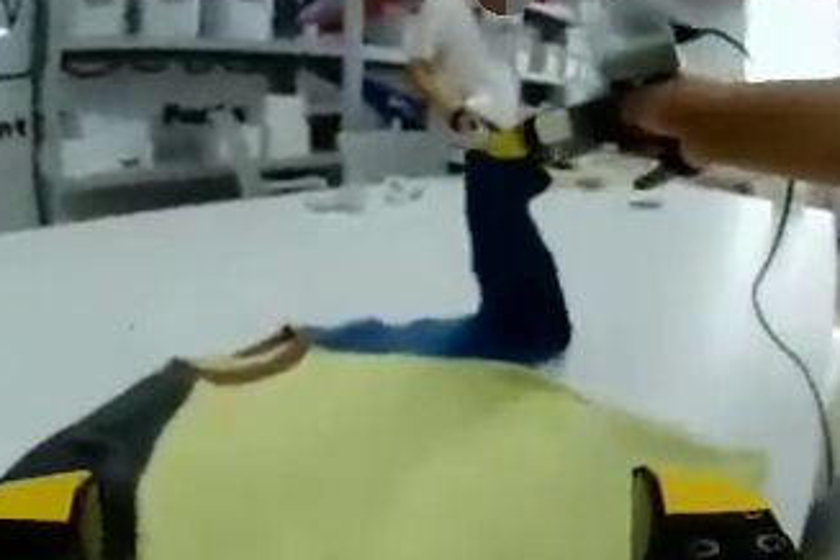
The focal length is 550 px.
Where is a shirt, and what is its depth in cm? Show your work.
Position in the image: (453, 32)
Edge pixels: (413, 18), (517, 80)
Size in pixels = sqrt((517 - 413)**2 + (80 - 18)**2) = 121 px
True size ~ 43.2 cm
Distance = focal length * true size / size in pixels = 550 * 43.2 / 121 = 196.4 cm
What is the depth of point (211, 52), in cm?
273.5
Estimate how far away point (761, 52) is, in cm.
422.2
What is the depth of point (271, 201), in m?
1.252
